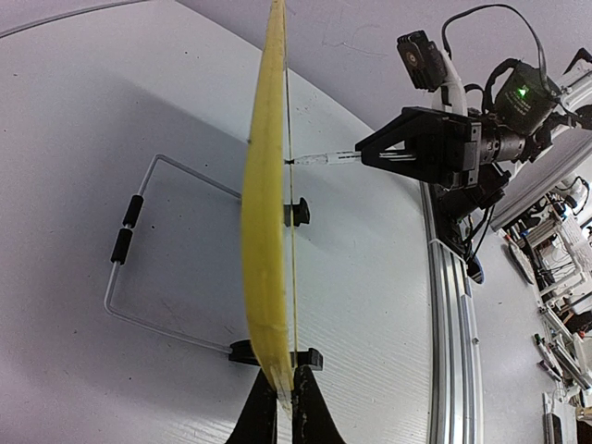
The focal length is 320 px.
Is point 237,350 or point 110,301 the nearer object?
point 110,301

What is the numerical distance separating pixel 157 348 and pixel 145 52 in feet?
1.323

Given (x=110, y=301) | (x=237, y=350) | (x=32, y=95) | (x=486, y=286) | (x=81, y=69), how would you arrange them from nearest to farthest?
(x=110, y=301) < (x=237, y=350) < (x=32, y=95) < (x=81, y=69) < (x=486, y=286)

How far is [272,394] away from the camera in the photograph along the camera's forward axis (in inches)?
2.92

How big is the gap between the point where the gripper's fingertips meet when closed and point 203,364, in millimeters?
137

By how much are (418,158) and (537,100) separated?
13.5 cm

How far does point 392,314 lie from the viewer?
0.339 metres

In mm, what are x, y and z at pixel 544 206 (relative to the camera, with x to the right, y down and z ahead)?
(3167, -117, 3007)

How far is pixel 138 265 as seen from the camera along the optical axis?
22.1cm

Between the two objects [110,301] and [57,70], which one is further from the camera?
[57,70]

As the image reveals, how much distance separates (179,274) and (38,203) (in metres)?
0.132

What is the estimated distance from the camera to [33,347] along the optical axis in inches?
5.63

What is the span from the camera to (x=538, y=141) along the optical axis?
0.909 ft

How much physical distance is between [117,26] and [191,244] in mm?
405

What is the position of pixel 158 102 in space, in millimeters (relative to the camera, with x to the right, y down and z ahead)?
(-155, -137, 340)

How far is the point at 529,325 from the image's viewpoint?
1.805ft

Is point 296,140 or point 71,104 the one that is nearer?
point 71,104

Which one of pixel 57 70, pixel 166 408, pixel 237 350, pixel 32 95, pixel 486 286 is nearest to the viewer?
pixel 166 408

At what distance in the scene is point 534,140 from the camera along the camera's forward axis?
0.274m

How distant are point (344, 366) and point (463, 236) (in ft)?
1.425

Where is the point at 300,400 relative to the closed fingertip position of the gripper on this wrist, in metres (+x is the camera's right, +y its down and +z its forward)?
(0.003, -0.005, -0.023)

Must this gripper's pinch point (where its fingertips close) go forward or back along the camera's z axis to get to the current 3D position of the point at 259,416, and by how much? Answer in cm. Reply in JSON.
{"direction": "back", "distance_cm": 2.9}

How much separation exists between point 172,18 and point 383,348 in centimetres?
64.4

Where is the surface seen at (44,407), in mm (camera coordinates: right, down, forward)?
(-148, 116, 126)

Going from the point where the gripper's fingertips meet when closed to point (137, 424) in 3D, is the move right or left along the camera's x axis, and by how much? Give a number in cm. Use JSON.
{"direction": "left", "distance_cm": 9.6}

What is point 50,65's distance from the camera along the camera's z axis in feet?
0.903

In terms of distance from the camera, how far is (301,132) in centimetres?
47.0
